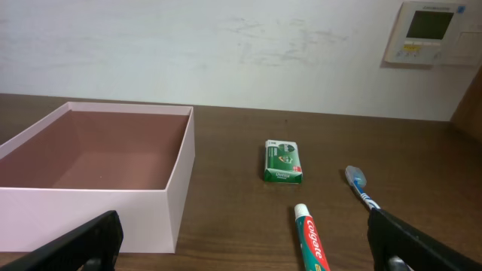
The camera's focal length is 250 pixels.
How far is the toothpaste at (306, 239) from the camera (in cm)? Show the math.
True size ≈ 2.1 cm
Opposite edges: (300, 241), (318, 236)
Apparent size = √((318 - 300)² + (241 - 236)²) = 19 px
Depth = focal length · true size / apparent size = 250 · 2.1 / 19 = 27.6 cm
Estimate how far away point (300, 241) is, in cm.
27.6
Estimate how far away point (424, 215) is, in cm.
33.5
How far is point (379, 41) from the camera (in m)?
0.552
